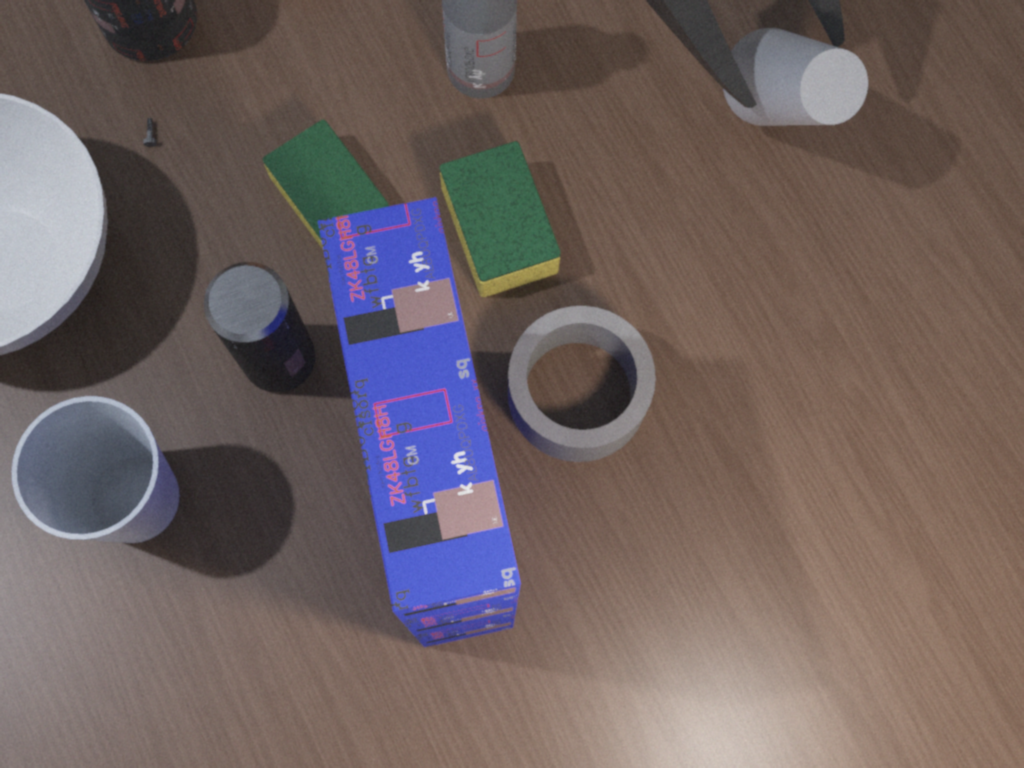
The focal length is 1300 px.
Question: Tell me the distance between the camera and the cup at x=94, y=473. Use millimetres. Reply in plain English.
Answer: The cup at x=94, y=473 sits 904 millimeters from the camera.

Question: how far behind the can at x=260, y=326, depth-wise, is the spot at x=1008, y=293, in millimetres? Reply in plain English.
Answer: Seen from the camera, the spot at x=1008, y=293 lies further off than the can at x=260, y=326 by about 153 millimeters.

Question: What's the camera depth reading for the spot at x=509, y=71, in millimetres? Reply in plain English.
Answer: Relative to the camera, the spot at x=509, y=71 sits at a depth of 977 millimeters.

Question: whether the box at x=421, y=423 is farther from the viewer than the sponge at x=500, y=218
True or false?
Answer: False

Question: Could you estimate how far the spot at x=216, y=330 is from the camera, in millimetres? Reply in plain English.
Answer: The depth of the spot at x=216, y=330 is 809 millimeters.

